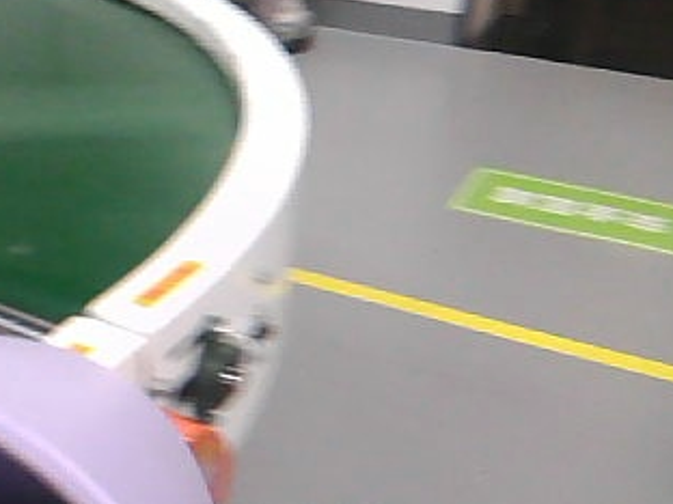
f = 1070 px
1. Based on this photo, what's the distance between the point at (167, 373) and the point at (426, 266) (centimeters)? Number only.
171.6
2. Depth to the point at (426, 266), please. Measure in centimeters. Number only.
249.0
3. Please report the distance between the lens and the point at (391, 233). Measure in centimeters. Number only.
260.5
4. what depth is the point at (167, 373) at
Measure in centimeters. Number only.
80.8
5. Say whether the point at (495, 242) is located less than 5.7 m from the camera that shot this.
Yep.
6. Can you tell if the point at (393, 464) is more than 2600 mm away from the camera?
Nope.
